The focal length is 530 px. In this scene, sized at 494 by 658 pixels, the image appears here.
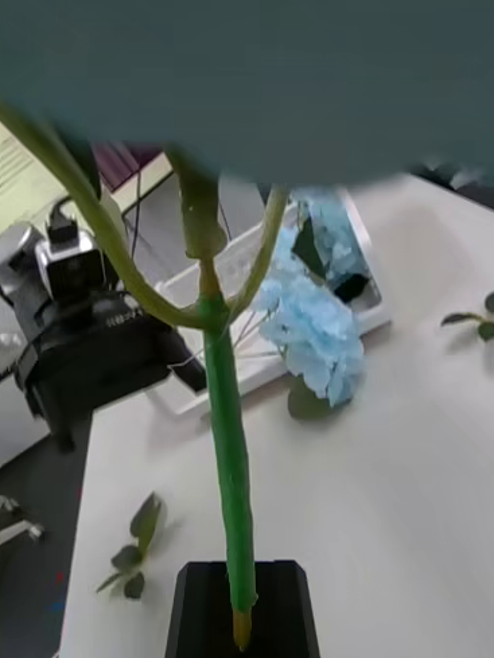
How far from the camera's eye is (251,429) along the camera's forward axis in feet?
2.23

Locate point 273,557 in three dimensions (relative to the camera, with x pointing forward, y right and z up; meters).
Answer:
(0.520, 0.026, -0.222)

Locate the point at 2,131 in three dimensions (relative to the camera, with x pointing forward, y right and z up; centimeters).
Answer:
(167.6, -80.0, 64.7)

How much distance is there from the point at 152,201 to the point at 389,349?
1.81 meters

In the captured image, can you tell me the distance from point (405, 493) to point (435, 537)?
0.171ft

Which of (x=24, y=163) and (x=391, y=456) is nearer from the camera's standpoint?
(x=391, y=456)

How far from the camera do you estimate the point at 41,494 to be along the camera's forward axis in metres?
2.40

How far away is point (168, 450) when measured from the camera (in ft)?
2.49

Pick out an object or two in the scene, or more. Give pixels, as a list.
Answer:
- stem [229, 448]

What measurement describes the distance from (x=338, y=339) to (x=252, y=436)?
173 mm

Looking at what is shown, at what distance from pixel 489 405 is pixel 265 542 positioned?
10.04 inches

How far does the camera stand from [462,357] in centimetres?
56.3

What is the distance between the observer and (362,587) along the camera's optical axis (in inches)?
17.59

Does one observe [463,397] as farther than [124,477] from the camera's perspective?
No

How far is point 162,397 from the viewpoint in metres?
0.73

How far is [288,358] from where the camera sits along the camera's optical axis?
609 millimetres

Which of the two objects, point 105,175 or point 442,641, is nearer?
point 442,641

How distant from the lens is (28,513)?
7.669ft
